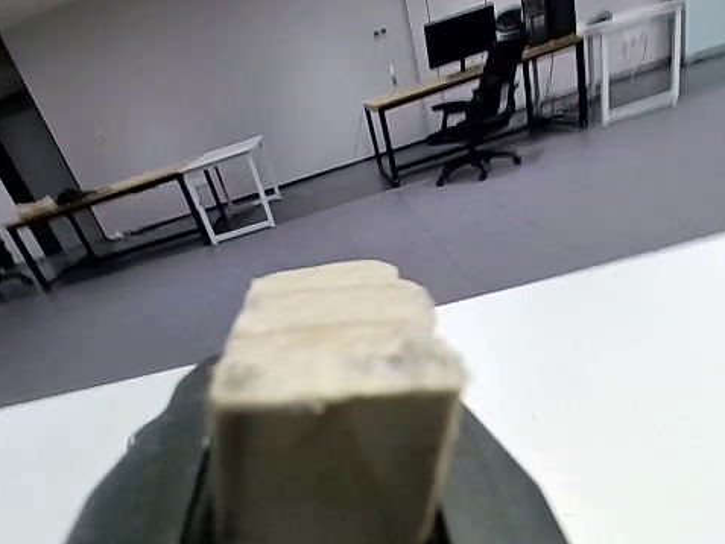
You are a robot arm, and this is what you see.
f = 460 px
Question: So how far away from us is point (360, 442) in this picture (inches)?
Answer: 2 inches.

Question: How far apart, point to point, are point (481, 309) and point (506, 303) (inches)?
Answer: 1 inch.

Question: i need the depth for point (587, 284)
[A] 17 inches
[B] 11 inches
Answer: A

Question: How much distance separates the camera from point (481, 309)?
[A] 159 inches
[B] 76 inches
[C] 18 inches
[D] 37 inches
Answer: C

